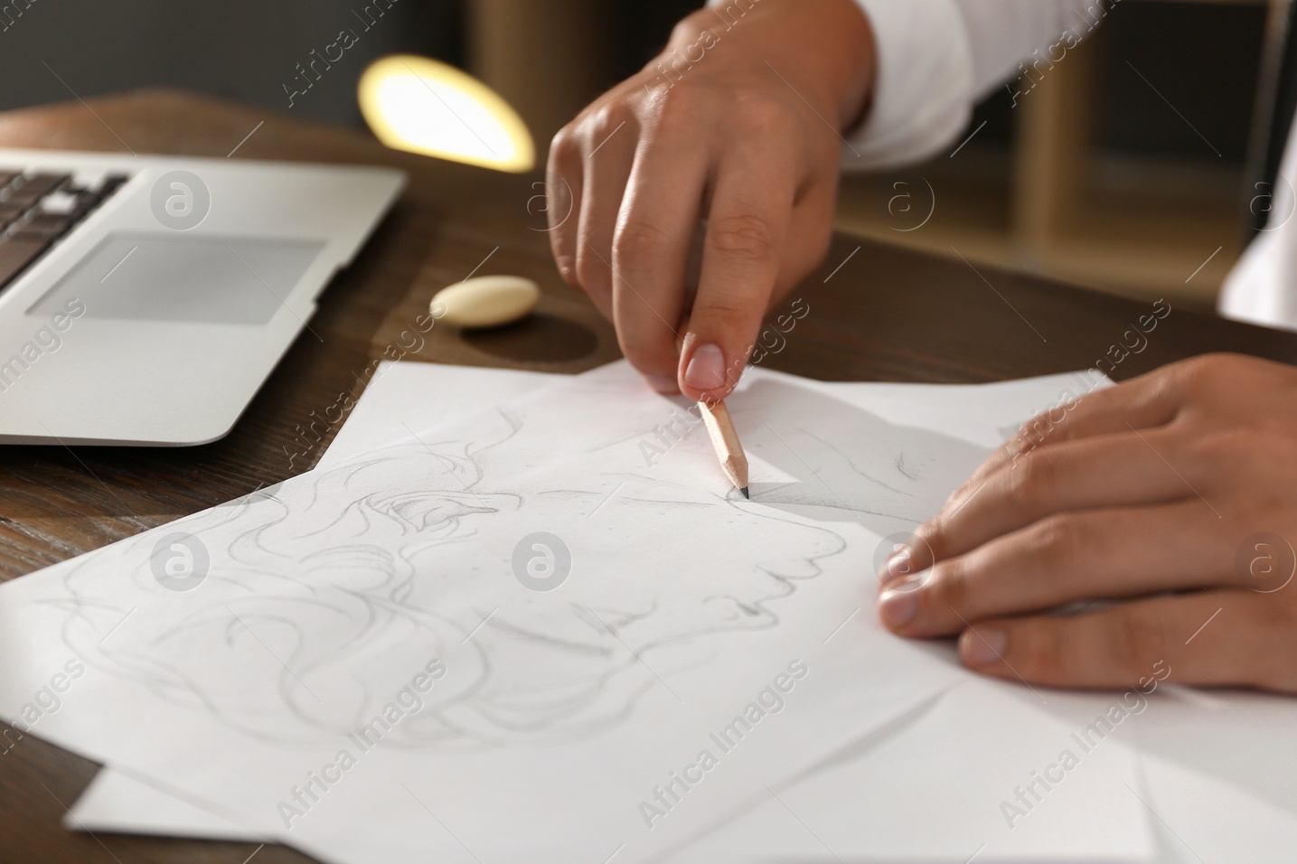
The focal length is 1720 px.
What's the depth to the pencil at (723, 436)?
Approximately 429 millimetres
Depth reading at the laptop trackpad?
Approximately 504 millimetres
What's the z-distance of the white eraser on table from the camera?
Approximately 501 millimetres
